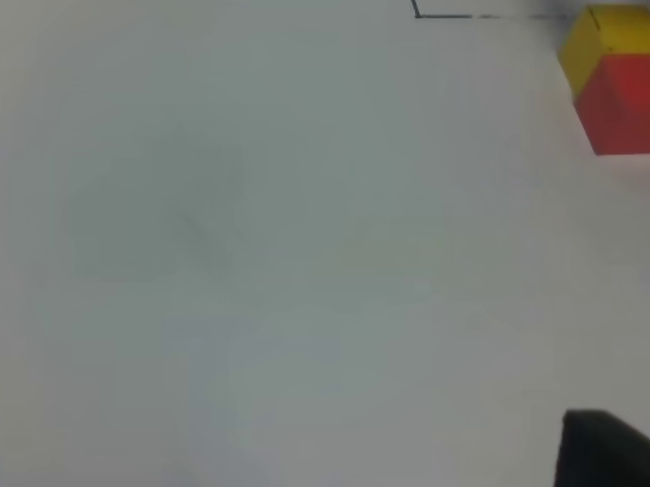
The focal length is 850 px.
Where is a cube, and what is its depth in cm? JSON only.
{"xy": [635, 102], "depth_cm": 44.7}
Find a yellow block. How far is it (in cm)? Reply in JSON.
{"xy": [607, 28], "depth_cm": 47.4}
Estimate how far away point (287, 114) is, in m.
0.467
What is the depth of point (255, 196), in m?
0.434
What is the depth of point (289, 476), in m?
0.354
